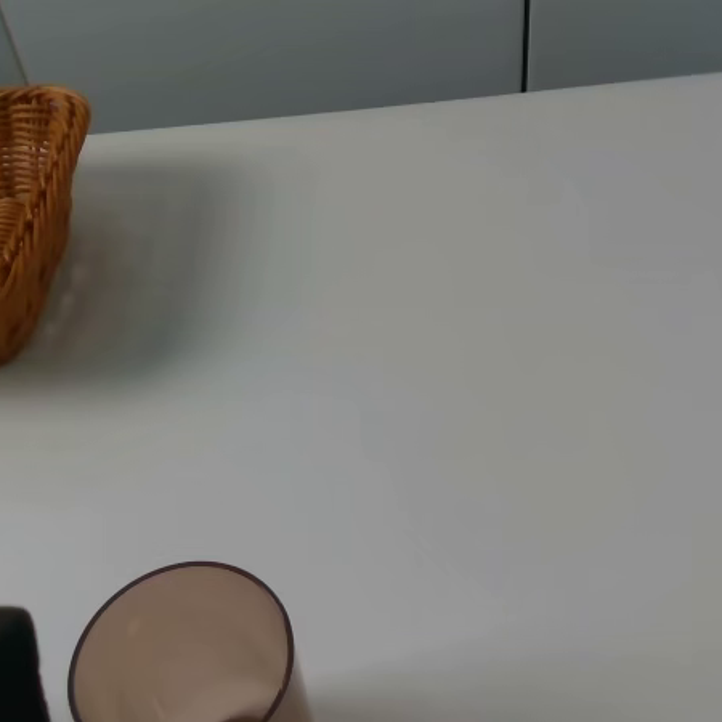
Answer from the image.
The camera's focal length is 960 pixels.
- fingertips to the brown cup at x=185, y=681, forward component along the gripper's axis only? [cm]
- 18.7cm
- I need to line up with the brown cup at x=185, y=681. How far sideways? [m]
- left by 0.075m
